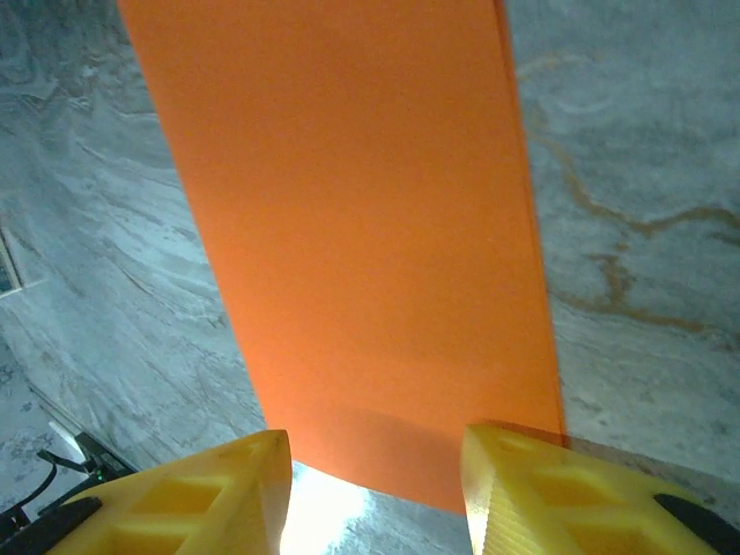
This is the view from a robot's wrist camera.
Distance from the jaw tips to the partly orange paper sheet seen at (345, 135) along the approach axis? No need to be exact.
Roughly 2 cm.
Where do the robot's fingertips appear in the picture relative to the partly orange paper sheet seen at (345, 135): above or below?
Below.
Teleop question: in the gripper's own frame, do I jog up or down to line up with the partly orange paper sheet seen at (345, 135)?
Up.
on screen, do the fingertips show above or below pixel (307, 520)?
Above.
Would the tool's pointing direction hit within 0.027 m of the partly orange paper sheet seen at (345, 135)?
Nope.
